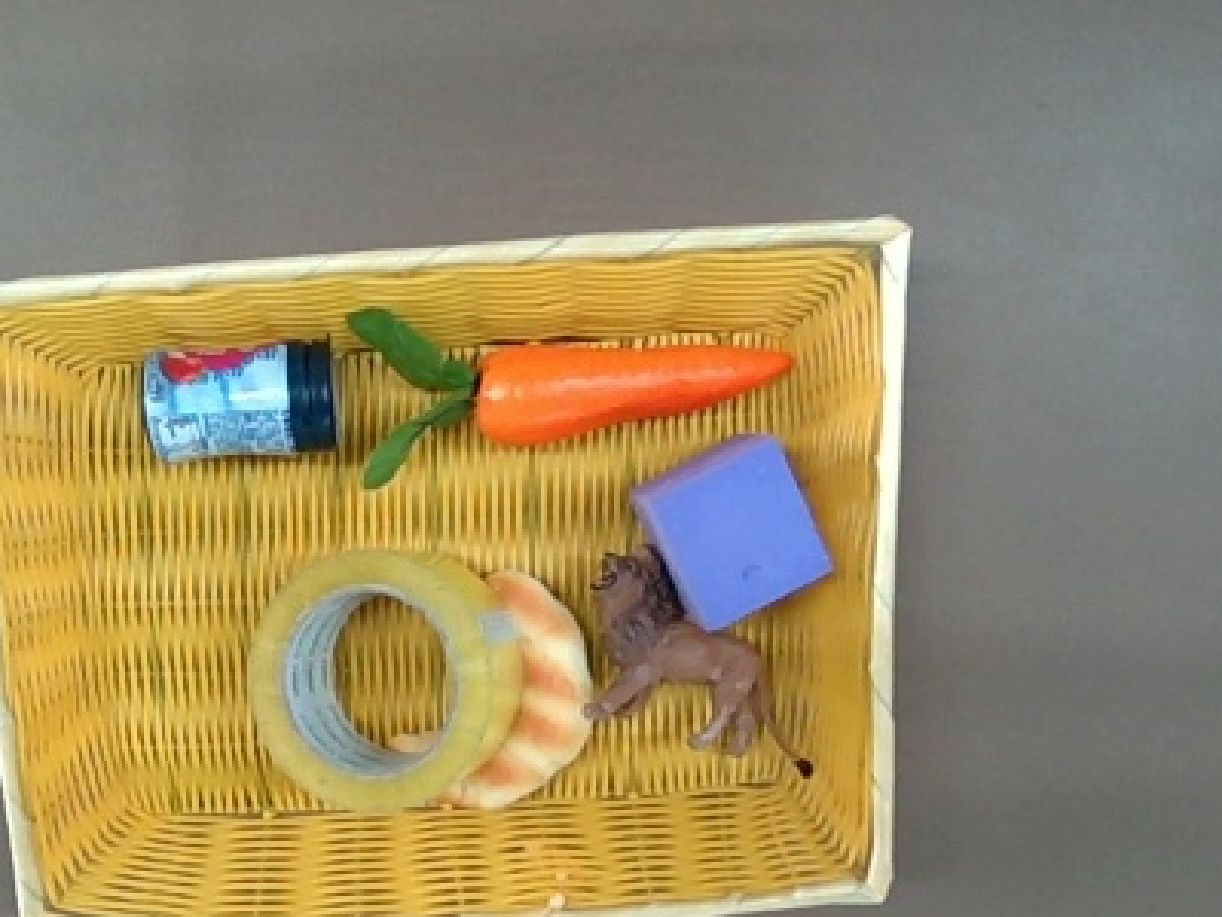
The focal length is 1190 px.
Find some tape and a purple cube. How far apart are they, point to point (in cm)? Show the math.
Tape: at (307, 729), depth ≈ 51.4 cm
Purple cube: at (725, 515), depth ≈ 48.7 cm
Gap in the image plane ≈ 19.8 cm
Depth gap = 51.4 - 48.7 = 2.7 cm
Total distance = sqrt(gap in the image plane^2 + depth gap^2) = sqrt(19.8^2 + 2.7^2) = 20.0 cm
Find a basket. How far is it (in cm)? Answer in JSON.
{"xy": [123, 567], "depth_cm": 55.0}
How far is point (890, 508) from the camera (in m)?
0.484
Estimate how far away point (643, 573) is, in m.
0.526
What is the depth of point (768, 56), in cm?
51.1
